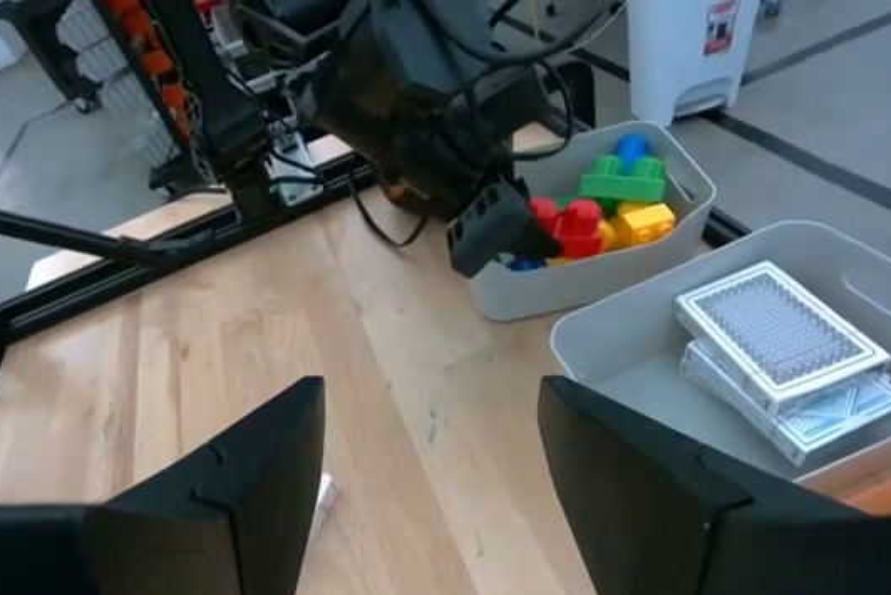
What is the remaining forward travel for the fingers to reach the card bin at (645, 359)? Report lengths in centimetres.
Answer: Looks like 25.9 cm.
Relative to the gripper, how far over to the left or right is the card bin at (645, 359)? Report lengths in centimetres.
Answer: 18.3 cm right, approximately.
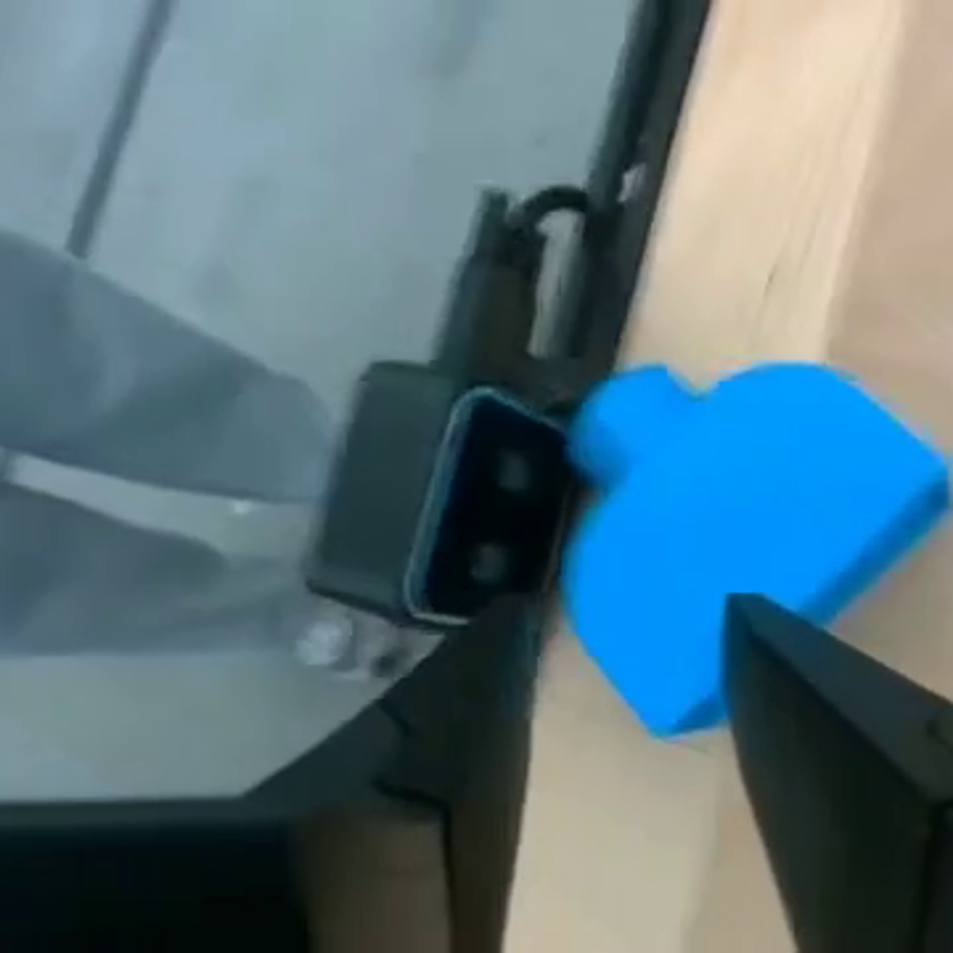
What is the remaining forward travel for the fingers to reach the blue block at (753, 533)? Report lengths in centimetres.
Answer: Looks like 2.6 cm.
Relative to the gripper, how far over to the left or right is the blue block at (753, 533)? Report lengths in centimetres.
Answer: 2.2 cm right, approximately.
